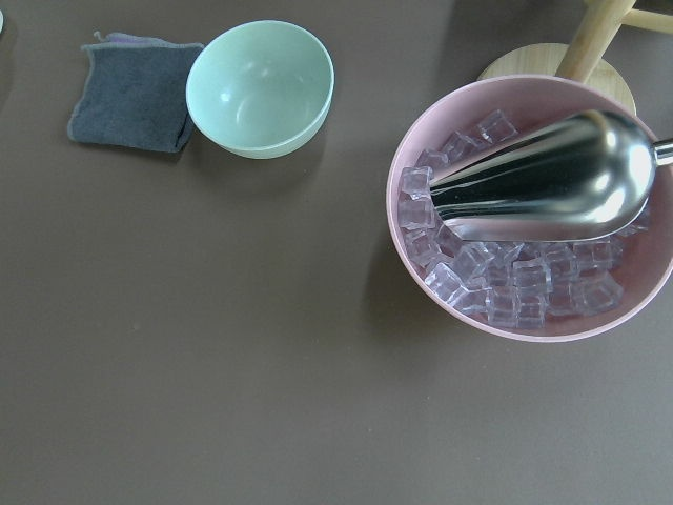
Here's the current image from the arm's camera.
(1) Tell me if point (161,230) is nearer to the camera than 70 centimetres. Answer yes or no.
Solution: yes
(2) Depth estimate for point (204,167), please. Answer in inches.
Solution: 18.8 inches
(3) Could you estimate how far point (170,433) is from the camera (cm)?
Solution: 40.9 centimetres
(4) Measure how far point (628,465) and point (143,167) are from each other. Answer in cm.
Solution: 49.6 centimetres
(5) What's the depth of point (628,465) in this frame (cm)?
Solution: 37.0 centimetres
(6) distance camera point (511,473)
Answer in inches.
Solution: 14.8 inches
